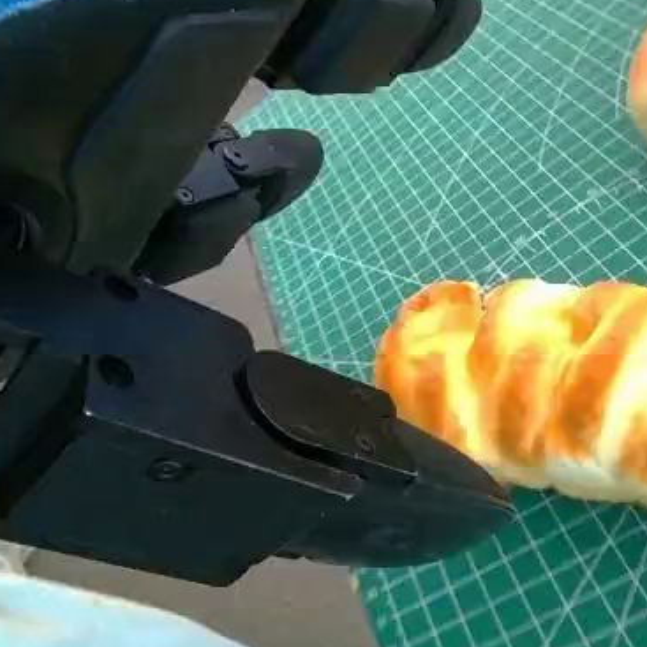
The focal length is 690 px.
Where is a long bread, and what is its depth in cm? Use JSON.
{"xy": [587, 386], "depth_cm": 16.9}
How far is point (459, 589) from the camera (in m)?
0.21
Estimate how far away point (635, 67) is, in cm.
23.0
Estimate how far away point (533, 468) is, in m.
0.18
